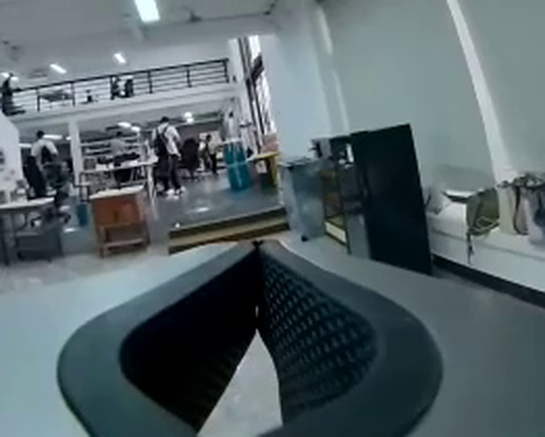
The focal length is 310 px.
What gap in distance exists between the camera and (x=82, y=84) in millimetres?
4823

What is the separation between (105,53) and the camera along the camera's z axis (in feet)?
11.38

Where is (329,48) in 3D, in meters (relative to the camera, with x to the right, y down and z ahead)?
(0.690, -1.872, 3.155)

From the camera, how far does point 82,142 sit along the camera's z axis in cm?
526.3

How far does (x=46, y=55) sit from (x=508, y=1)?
5084mm

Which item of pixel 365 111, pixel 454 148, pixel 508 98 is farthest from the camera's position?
pixel 365 111

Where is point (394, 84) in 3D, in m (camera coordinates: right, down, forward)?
(1.052, -1.055, 2.368)

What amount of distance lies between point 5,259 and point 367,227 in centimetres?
444.3

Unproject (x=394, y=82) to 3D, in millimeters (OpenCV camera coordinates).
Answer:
(1050, -1070, 2356)

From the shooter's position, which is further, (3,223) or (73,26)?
(3,223)

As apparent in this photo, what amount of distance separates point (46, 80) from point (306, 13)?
16.513 feet

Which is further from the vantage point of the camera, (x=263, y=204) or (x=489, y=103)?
(x=263, y=204)

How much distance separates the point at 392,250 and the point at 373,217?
253 mm

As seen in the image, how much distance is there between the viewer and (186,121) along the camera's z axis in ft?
18.10

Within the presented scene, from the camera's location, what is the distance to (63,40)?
10.723 feet

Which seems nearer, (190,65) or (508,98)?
(508,98)

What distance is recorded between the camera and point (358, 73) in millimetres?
2797

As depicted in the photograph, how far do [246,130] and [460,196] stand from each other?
3950 mm

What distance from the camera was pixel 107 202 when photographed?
3.72 m

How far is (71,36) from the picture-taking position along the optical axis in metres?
3.20

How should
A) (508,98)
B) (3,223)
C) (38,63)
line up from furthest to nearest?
(3,223)
(38,63)
(508,98)

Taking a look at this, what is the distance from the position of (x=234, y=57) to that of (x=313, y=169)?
2910mm

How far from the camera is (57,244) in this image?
393.7 centimetres
